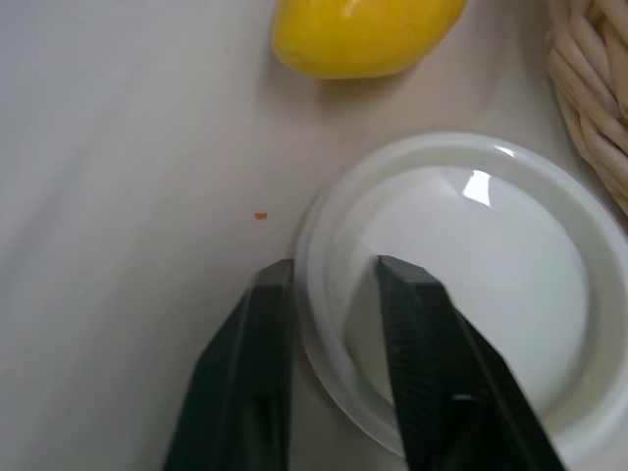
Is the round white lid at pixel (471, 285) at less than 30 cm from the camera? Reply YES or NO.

YES

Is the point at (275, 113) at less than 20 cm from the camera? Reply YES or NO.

YES

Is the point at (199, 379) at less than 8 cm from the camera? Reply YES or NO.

YES

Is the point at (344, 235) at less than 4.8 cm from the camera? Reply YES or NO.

NO

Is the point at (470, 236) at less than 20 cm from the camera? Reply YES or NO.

YES

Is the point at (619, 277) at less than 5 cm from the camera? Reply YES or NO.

NO

